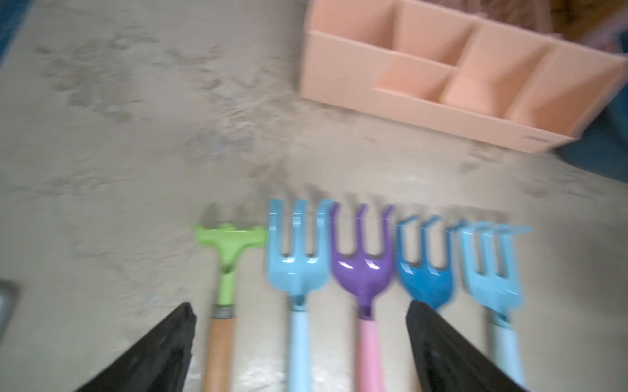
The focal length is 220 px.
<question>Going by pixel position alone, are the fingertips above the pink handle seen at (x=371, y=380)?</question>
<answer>Yes.</answer>
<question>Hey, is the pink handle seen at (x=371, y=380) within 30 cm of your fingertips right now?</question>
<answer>Yes</answer>
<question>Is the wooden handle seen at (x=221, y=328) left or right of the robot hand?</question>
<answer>That's left.</answer>
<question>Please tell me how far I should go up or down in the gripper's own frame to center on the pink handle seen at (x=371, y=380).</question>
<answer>You'd move 14.6 cm down.</answer>
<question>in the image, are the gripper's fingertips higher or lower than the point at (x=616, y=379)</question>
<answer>In the image, the gripper's fingertips appear higher than the point at (x=616, y=379).</answer>
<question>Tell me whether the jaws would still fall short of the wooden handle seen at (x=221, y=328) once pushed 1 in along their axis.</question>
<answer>Yes</answer>
